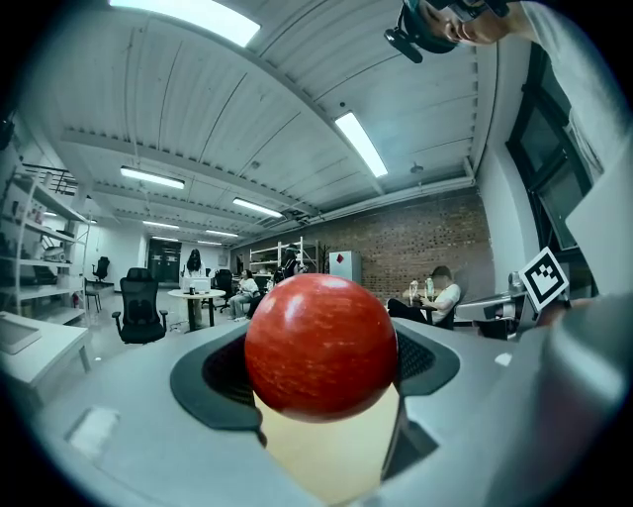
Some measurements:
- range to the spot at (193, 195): 2.84 metres.
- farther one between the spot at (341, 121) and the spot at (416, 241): The spot at (416, 241).
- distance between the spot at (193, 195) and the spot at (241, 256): 3.01 metres.
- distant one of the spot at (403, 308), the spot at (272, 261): The spot at (272, 261).
